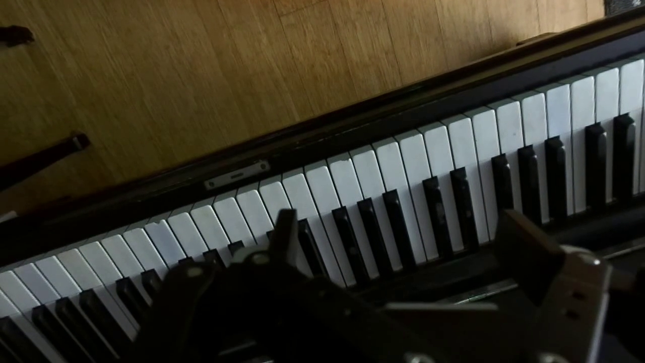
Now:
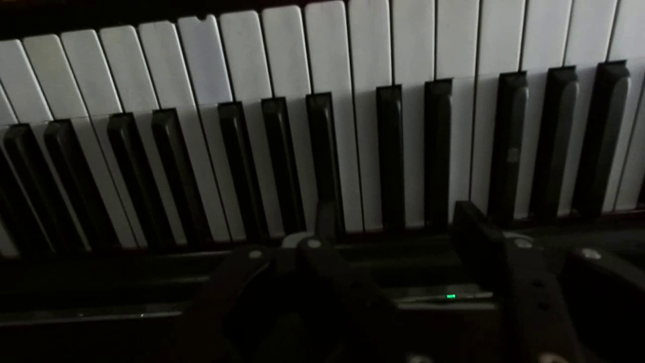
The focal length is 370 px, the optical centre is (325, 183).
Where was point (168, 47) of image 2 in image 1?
[141, 240]
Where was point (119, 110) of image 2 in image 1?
[120, 277]
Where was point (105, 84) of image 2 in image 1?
[109, 265]
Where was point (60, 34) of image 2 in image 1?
[79, 248]
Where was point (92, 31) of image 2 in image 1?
[97, 242]
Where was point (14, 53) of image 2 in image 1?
[52, 262]
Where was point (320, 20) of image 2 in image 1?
[222, 208]
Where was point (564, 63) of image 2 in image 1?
[362, 198]
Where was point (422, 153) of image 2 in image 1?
[303, 257]
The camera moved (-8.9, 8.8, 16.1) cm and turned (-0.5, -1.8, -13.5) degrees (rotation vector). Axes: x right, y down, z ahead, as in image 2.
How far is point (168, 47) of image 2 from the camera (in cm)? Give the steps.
Match in image 1: (141, 240)
Lens distortion: small
With the camera's turn undone = (141, 240) rotated by (0.5, 1.8, 13.5) degrees = (148, 193)
Disparity in y = 193 - 47 = 146 px
Pixels from centre = 193 - 183 = 10 px
Depth = (focal length * move down - pixels from centre * move ahead) / disparity = (370 * 8.8 - 10 * 16.1) / 146 = (3256 - 161) / 146 = 3095 / 146 = 21.2 cm
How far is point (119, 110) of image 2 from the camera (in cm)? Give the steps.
Match in image 1: (120, 277)
Lens distortion: small
With the camera's turn undone = (120, 277) rotated by (0.5, 1.8, 13.5) degrees = (120, 224)
Disparity in y = 224 - 110 = 114 px
Pixels from centre = 224 - 183 = 41 px
Depth = (focal length * move down - pixels from centre * move ahead) / disparity = (370 * 8.8 - 41 * 16.1) / 114 = (3256 - 660.1) / 114 = 2595.9 / 114 = 22.8 cm
